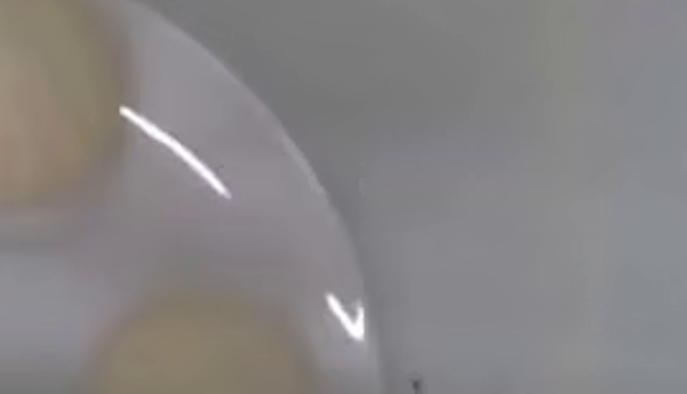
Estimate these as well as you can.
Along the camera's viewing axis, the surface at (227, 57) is 350 mm out.
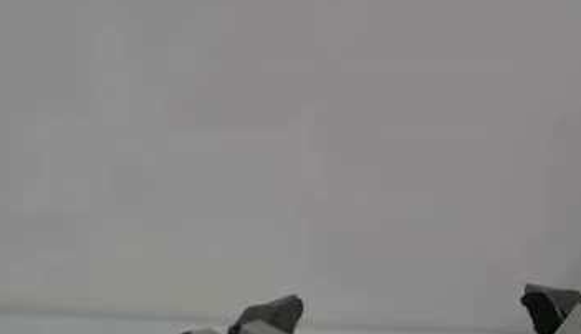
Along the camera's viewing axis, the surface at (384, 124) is 531 mm out.
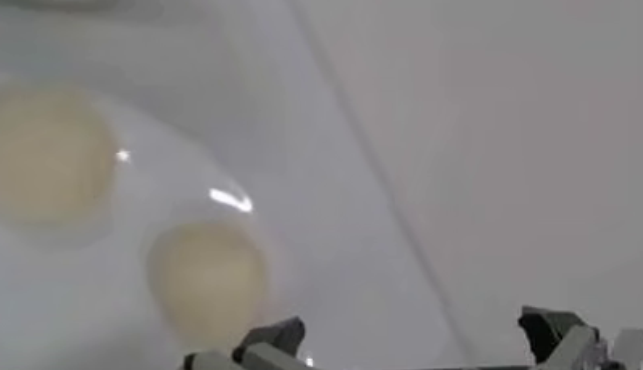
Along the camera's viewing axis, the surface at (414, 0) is 591 mm out.
